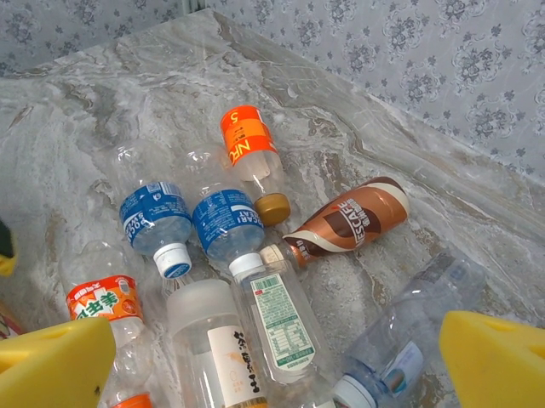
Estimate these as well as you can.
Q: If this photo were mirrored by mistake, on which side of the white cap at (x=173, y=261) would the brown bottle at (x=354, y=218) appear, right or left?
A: Left
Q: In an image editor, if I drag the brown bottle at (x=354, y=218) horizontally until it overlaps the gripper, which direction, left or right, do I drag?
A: Left
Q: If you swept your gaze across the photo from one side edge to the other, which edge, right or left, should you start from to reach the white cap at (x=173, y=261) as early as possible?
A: Left
